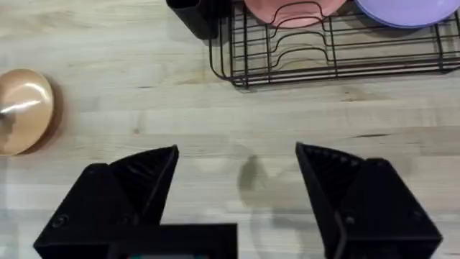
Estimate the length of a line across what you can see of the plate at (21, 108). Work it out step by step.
Real span ≈ 16.3 cm
Opposite edges: (27, 69), (27, 149)
Apparent span = 149 - 69 = 80 px
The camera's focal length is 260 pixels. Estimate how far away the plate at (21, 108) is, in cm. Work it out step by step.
Depth = focal length × real span / apparent span = 260 × 16.3 / 80 = 53.0 cm
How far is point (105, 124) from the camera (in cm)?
50.1
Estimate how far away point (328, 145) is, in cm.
42.6
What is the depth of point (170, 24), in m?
0.518
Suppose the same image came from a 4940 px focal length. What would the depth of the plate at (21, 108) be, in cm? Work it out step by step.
Depth = focal length × real span / apparent span = 4940 × 16.3 / 80 = 1006.5 cm
